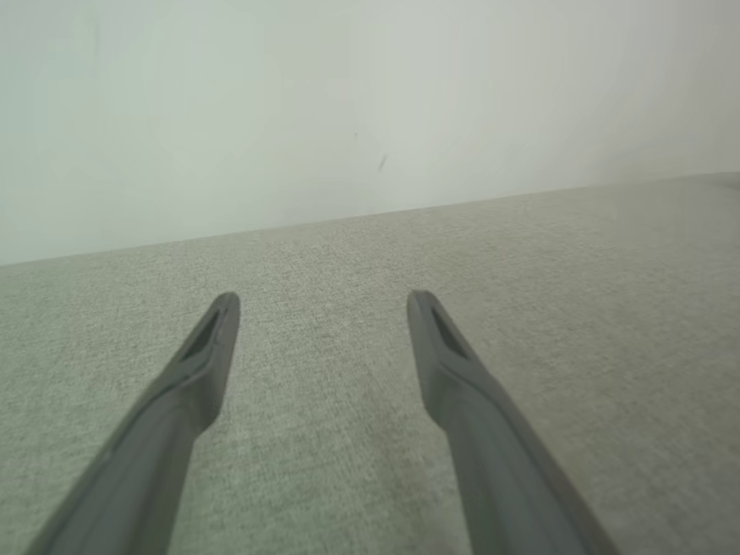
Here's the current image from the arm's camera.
<question>Between the spot at (365, 90) and the spot at (144, 178), which is further from where the shot was taken?</question>
<answer>The spot at (365, 90).</answer>
<question>Is it the spot at (532, 135) or the spot at (112, 74) that's farther from the camera?</question>
<answer>The spot at (532, 135).</answer>
<question>Tell me the distance from the viewpoint to the pale wall seen at (200, 97). (Unit: cm)
If it isn't there, say "absent".</question>
<answer>38.1 centimeters.</answer>
